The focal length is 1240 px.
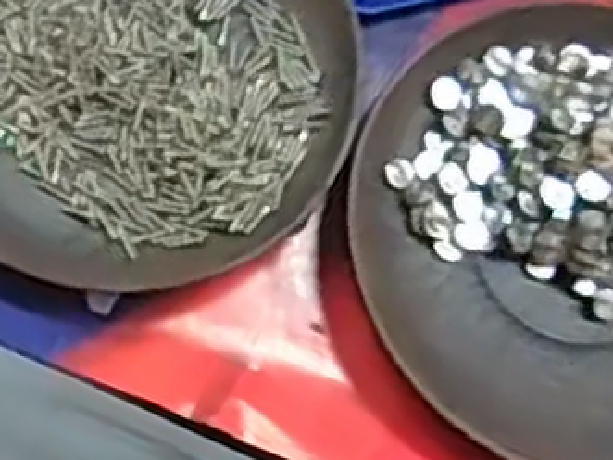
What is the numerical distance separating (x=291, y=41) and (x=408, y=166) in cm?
4.2

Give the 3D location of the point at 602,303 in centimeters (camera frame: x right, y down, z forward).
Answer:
(6.9, 1.7, 31.7)

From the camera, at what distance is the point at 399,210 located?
1.015 ft

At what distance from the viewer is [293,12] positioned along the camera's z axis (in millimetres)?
318

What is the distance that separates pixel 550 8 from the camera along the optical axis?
1.087 feet

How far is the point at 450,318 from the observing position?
30.7 centimetres

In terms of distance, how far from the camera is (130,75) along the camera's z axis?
0.31 meters

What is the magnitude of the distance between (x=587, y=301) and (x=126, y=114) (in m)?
0.12

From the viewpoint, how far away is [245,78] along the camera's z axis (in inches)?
12.24

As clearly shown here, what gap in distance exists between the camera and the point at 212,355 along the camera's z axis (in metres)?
0.30

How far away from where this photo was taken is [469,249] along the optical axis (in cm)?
31.0

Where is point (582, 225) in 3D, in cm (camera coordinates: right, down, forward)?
(6.4, -0.2, 31.4)

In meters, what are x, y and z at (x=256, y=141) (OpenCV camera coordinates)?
(-0.012, -0.021, 0.304)

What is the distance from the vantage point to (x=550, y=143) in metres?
0.32
